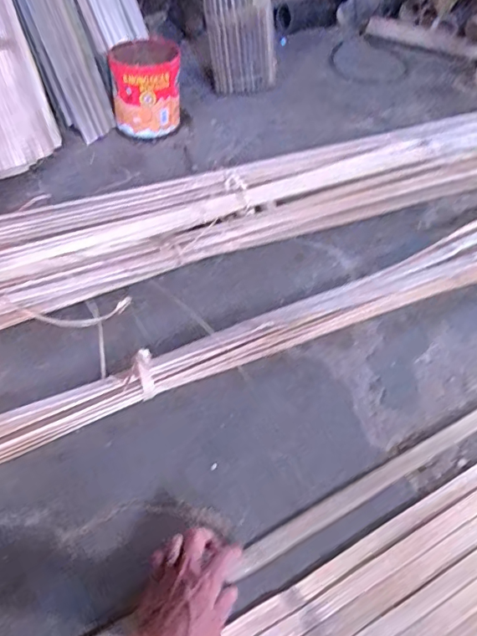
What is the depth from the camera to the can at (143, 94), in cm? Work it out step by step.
Edge pixels: (143, 39), (143, 139)
True span parallel to the image plane ~ 22.5 cm
Span in pixels = 139 - 39 = 100 px
Focal length ~ 490 px
Distance from the camera = focal length * true span / span in pixels = 490 * 22.5 / 100 = 110.2 cm
